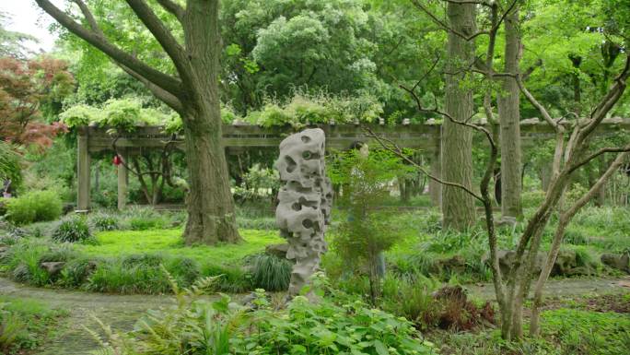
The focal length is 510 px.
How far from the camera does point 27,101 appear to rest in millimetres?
13164

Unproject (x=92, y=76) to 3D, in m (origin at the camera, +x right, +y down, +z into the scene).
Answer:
(-5.32, -2.40, 12.20)

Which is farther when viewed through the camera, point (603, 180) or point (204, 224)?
point (204, 224)

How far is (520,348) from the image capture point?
396cm

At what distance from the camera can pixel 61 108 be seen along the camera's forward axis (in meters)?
21.4

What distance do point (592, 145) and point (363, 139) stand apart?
6.16 meters

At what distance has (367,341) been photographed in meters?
3.14

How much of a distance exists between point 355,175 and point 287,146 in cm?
81

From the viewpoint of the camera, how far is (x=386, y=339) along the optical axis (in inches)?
126

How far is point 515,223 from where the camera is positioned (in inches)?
369

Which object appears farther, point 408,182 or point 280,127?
point 408,182

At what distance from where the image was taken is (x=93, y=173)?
26.3 meters

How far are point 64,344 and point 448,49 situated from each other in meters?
7.51

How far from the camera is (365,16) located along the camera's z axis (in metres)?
17.3

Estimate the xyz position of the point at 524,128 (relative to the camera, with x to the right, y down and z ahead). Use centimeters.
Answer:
(582, -135, 1417)

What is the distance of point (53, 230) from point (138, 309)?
5.30 m

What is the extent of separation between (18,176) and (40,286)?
8.21 feet

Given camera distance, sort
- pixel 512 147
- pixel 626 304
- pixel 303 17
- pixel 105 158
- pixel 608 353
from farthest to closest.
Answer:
1. pixel 105 158
2. pixel 303 17
3. pixel 512 147
4. pixel 626 304
5. pixel 608 353

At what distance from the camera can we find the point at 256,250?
8594 millimetres

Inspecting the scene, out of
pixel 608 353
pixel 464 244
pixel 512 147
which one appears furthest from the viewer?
pixel 512 147

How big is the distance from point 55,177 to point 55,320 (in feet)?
64.4

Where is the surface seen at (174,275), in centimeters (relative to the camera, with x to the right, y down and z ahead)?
(-191, 133, 695)

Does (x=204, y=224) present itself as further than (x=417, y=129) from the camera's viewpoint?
No
